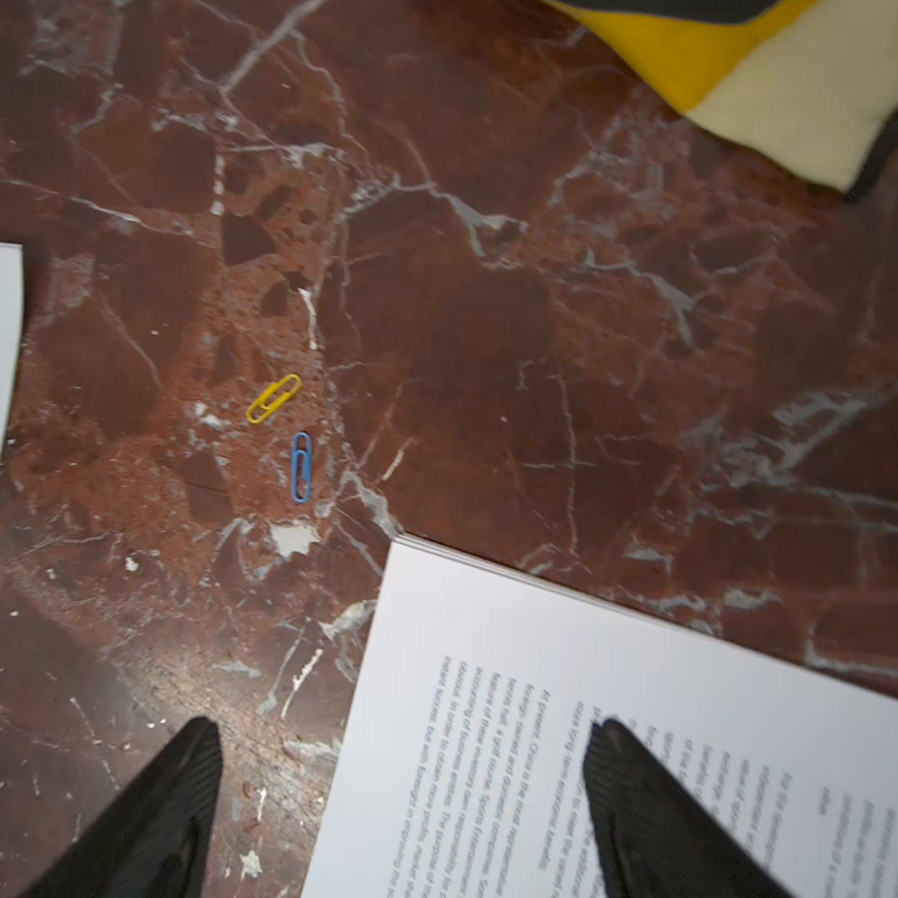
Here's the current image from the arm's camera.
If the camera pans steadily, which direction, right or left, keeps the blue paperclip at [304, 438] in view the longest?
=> left
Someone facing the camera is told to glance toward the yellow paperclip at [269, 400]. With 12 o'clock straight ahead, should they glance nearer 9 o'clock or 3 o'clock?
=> 3 o'clock
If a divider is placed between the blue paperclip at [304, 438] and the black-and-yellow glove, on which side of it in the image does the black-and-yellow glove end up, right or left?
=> right
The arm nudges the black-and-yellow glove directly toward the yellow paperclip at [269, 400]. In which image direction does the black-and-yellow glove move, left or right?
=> left
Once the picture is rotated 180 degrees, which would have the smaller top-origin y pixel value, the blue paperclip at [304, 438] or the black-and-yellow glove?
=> the blue paperclip
